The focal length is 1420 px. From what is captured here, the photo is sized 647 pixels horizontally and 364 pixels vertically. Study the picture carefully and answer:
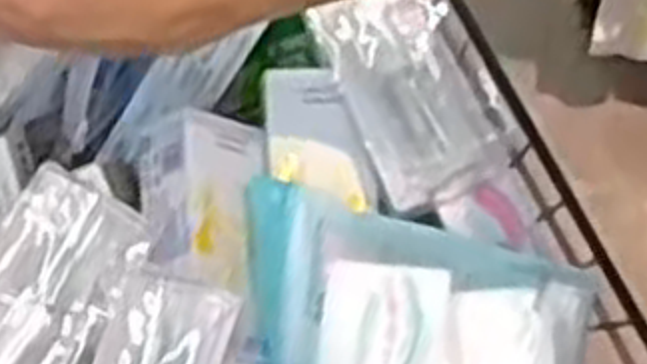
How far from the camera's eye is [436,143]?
714 mm

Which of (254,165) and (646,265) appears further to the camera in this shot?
(646,265)

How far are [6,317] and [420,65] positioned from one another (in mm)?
235

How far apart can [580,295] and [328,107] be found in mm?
160

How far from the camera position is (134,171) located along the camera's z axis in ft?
2.431

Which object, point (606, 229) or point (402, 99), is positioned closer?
point (402, 99)

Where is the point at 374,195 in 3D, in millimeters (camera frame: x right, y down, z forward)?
(26, 7, 722)

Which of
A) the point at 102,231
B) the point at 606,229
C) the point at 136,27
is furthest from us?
the point at 606,229

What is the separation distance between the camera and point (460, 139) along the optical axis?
710 mm

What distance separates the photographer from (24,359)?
0.665m

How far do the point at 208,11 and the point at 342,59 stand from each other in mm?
172

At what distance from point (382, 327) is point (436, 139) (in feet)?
0.321

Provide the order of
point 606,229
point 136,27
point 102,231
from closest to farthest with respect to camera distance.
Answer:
point 136,27, point 102,231, point 606,229

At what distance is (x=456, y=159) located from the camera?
0.710 metres

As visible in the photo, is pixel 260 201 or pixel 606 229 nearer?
pixel 260 201

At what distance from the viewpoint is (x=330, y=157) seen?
2.400 ft

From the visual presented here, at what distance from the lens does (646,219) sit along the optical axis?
1.427 metres

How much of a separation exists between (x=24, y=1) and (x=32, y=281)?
0.479 ft

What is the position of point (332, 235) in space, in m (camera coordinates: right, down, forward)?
(0.005, 0.027, 0.715)

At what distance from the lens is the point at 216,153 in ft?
2.375

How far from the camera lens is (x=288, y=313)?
711 mm

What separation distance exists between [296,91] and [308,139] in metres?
0.026

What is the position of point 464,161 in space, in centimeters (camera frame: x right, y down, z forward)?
(7.0, -1.0, 70.6)
